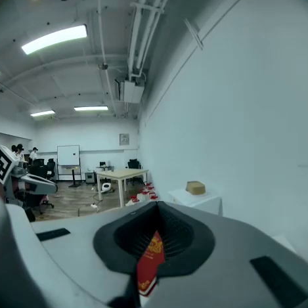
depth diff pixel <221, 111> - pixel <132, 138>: -4.3 metres
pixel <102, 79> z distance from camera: 2.5 metres
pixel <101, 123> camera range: 4.4 metres
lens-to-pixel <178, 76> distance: 1.0 metres
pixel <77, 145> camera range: 4.1 metres
